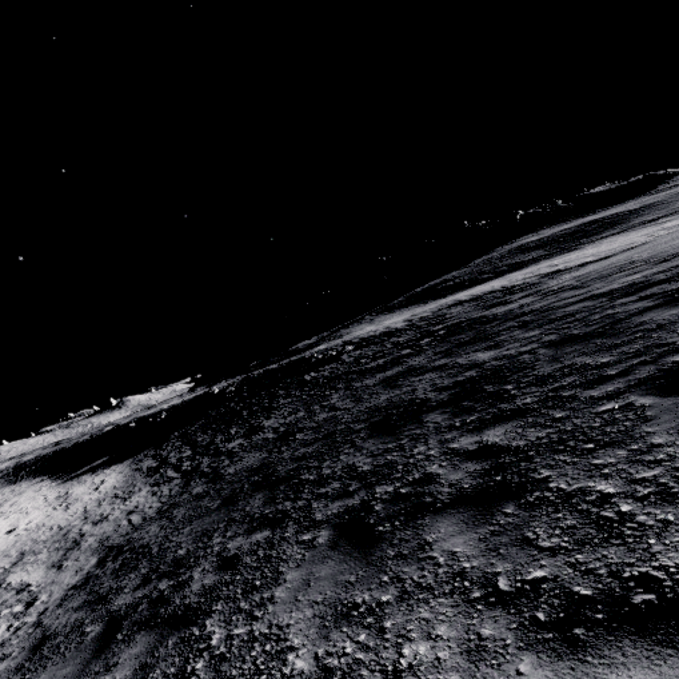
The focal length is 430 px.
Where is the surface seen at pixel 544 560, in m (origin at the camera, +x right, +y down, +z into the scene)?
(1.53, 1.66, 3.08)

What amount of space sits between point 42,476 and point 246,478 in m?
30.7

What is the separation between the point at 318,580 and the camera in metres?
4.46

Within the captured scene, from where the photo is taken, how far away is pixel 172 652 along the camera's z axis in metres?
4.53

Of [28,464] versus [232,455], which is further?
[28,464]

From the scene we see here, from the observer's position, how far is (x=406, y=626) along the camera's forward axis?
3128mm

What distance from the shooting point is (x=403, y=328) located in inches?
1088

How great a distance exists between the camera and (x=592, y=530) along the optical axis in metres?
3.14

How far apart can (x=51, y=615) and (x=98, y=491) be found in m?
13.7

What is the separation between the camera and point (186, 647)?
4.49m

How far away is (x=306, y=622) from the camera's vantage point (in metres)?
3.84

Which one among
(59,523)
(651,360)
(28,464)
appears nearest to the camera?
(651,360)

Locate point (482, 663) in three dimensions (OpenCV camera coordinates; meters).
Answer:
(0.87, 1.97, 2.47)

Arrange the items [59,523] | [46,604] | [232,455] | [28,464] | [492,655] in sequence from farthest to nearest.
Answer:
[28,464]
[59,523]
[232,455]
[46,604]
[492,655]

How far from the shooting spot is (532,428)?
540 centimetres

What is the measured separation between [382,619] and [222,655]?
1.83 metres

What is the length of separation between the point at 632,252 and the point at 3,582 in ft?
78.5

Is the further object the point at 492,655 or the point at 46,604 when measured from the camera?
the point at 46,604

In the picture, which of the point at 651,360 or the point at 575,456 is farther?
the point at 651,360

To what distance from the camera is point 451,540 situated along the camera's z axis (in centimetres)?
394

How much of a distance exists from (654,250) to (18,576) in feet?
74.2

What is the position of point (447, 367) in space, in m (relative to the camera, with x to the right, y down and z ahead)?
(3.00, 0.82, 11.83)

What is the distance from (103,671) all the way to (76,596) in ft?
17.0
